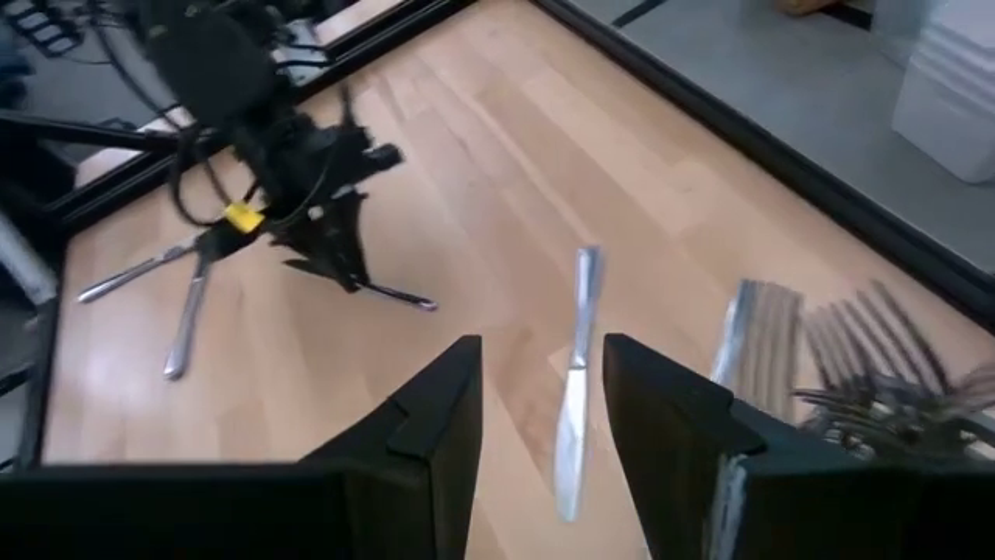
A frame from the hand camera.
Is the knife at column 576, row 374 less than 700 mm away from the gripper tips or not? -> Yes
